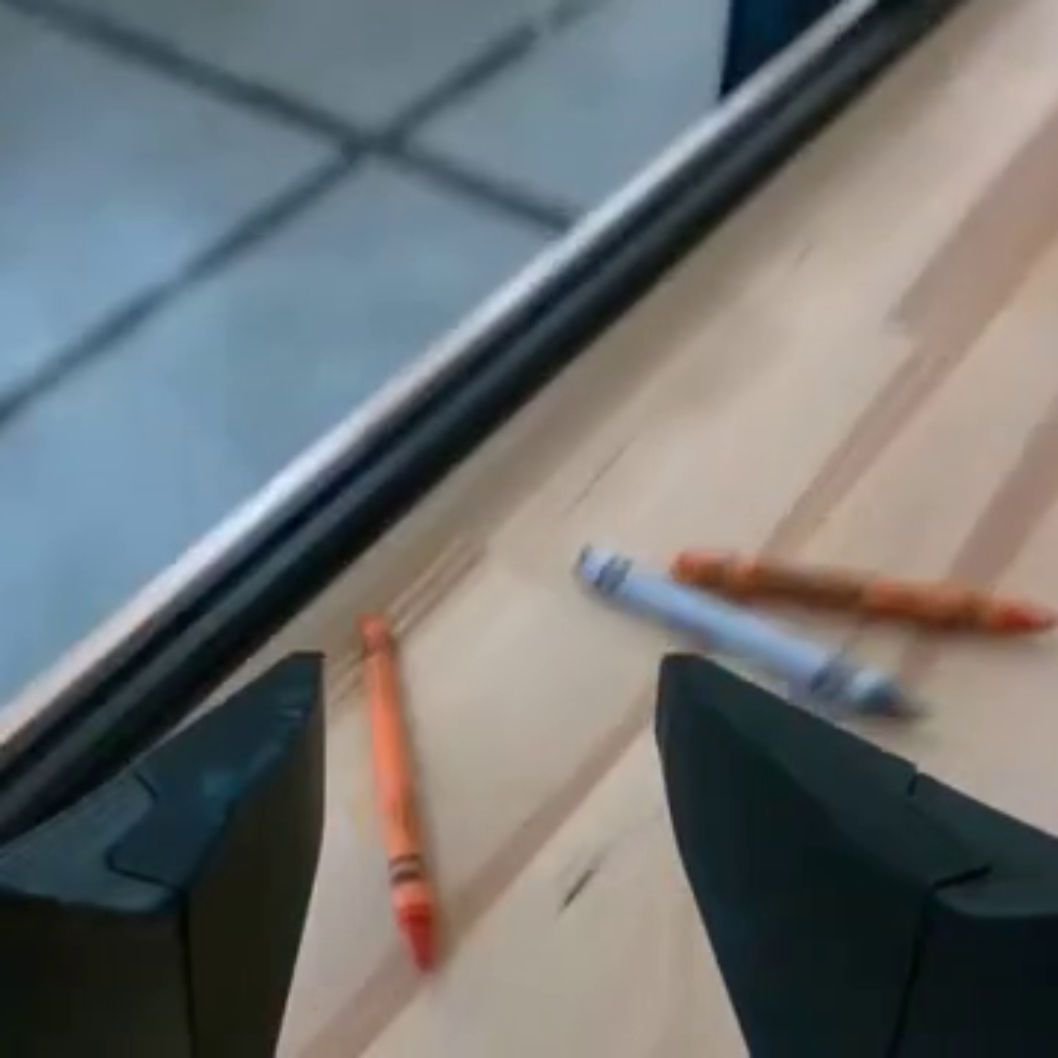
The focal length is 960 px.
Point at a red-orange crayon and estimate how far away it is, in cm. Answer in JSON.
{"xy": [415, 909], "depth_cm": 21.3}
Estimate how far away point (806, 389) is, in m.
0.290
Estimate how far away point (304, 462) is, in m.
0.290
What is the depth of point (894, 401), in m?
0.281
